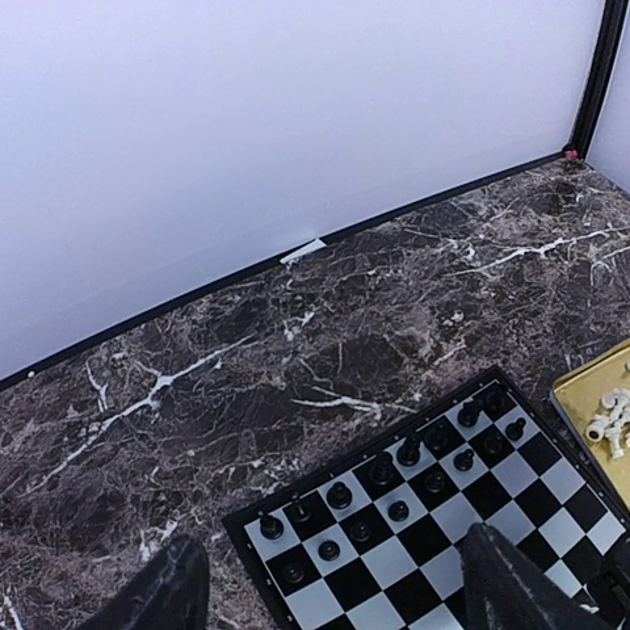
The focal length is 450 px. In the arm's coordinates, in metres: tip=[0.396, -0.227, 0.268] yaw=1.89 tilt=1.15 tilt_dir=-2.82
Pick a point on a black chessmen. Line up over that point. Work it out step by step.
Black chessmen: pixel (339, 495)
Where the gripper would land: (338, 617)
Offset right in the picture: about 0.001 m
Offset up in the picture: about 0.092 m
Picture right, in the arm's axes = (cos(yaw), sin(yaw)) = (cos(1.89), sin(1.89)) = (-0.314, 0.949)
Picture up, in the arm's axes = (-sin(yaw), cos(yaw)) = (-0.949, -0.314)
Move = offset right * picture right + offset up * picture up = 0.001 * (-0.314, 0.949) + 0.092 * (-0.949, -0.314) = (-0.088, -0.028) m
Target = tip + move = (0.396, -0.227) + (-0.088, -0.028) = (0.308, -0.255) m
Distance to move = sqrt((-0.088)^2 + (-0.028)^2) = 0.092 m
Lined up before the move (within 0.02 m)? 0.092 >= 0.02, so no
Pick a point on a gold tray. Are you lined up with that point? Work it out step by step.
Gold tray: pixel (578, 393)
Where the gripper would land: (338, 617)
Offset right in the picture: about 0.239 m
Offset up in the picture: about 0.184 m
Picture right, in the arm's axes = (cos(yaw), sin(yaw)) = (cos(1.89), sin(1.89)) = (-0.314, 0.949)
Picture up, in the arm's axes = (-sin(yaw), cos(yaw)) = (-0.949, -0.314)
Move = offset right * picture right + offset up * picture up = 0.239 * (-0.314, 0.949) + 0.184 * (-0.949, -0.314) = (-0.250, 0.169) m
Target = tip + move = (0.396, -0.227) + (-0.250, 0.169) = (0.146, -0.058) m
Distance to move = sqrt((-0.250)^2 + 0.169^2) = 0.302 m
Lined up (within 0.02 m)? 0.302 >= 0.02, so no
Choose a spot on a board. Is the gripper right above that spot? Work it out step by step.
Board: pixel (394, 576)
Where the gripper would land: (338, 617)
Offset right in the picture: about 0.040 m
Offset up in the picture: about 0.030 m
Picture right, in the arm's axes = (cos(yaw), sin(yaw)) = (cos(1.89), sin(1.89)) = (-0.314, 0.949)
Picture up, in the arm's axes = (-sin(yaw), cos(yaw)) = (-0.949, -0.314)
Move = offset right * picture right + offset up * picture up = 0.040 * (-0.314, 0.949) + 0.030 * (-0.949, -0.314) = (-0.041, 0.029) m
Target = tip + move = (0.396, -0.227) + (-0.041, 0.029) = (0.355, -0.198) m
Distance to move = sqrt((-0.041)^2 + 0.029^2) = 0.050 m
Lined up (within 0.02 m)? 0.050 >= 0.02, so no
